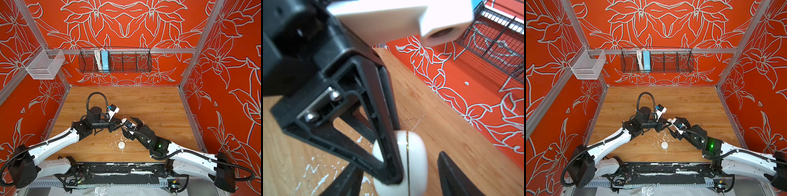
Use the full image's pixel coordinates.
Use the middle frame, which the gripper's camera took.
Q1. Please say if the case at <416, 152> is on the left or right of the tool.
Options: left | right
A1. right

